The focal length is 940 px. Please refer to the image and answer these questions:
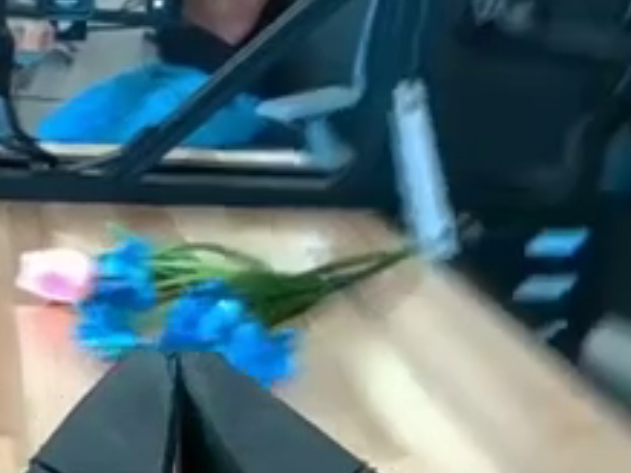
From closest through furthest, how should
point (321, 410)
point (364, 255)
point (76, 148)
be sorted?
point (321, 410), point (364, 255), point (76, 148)

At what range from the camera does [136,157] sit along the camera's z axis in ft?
2.530

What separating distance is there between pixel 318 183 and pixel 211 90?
0.440ft

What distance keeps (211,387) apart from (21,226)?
622mm

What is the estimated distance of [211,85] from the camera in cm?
75.9

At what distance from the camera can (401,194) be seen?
2.730 feet

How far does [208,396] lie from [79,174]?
2.278 ft

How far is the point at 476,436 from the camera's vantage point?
50.2 cm

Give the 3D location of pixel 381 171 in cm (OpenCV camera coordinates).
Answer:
(5.2, -5.5, 82.8)

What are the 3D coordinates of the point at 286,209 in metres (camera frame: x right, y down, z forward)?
(-0.027, -0.023, 0.811)

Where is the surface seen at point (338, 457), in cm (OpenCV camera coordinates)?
(0.2, 1.8, 7.9)

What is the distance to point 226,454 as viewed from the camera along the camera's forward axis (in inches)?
3.14

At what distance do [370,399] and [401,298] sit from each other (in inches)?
5.94

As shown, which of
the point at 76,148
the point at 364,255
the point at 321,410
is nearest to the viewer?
the point at 321,410

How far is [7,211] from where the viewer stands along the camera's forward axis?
2.297 feet

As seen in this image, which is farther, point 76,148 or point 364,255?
point 76,148

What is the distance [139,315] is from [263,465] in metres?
0.472

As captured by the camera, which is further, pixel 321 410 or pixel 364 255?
pixel 364 255

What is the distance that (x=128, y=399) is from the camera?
0.283ft

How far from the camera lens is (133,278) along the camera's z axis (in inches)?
20.90

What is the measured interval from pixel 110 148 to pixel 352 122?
0.209 m

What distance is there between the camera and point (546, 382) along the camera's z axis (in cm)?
57.4
